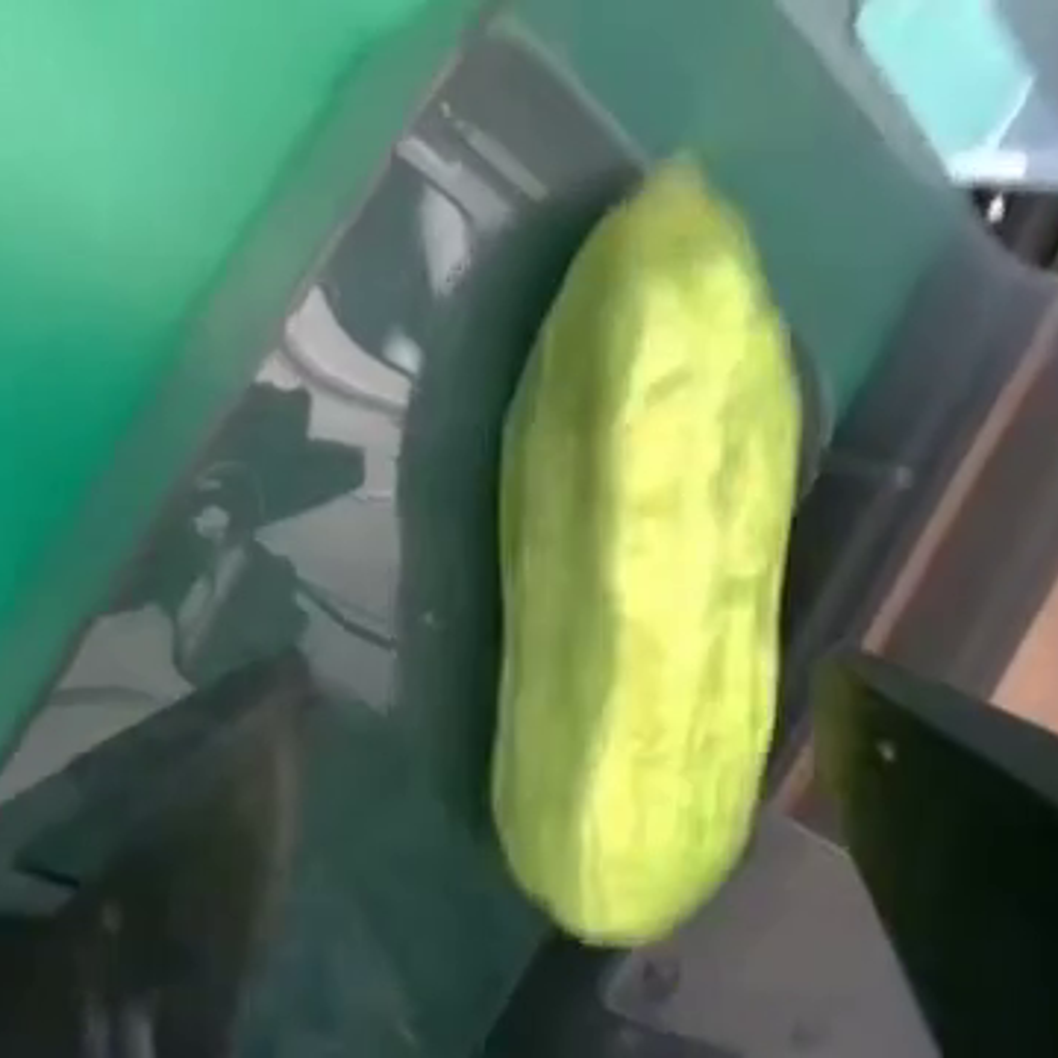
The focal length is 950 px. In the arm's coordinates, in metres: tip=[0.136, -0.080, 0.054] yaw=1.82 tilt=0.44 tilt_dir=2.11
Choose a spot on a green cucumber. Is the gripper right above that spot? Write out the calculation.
Green cucumber: at (648, 559)
Where the gripper would land: (385, 550)
Gap right in the image ~ 0.025 m
Gap up in the image ~ 0.006 m
Image right, in the arm's axes = (cos(yaw), sin(yaw)) = (cos(1.82), sin(1.82)) = (-0.247, 0.969)
Image up, in the arm's axes = (-sin(yaw), cos(yaw)) = (-0.969, -0.247)
Move = gap right * image right + gap up * image up = 0.025 * (-0.247, 0.969) + 0.006 * (-0.969, -0.247) = (-0.012, 0.023) m
Target = tip + move = (0.136, -0.080) + (-0.012, 0.023) = (0.124, -0.057) m
Distance to move = sqrt((-0.012)**2 + 0.023**2) = 0.026 m
Lined up (within 0.02 m)? 0.026 >= 0.02, so no
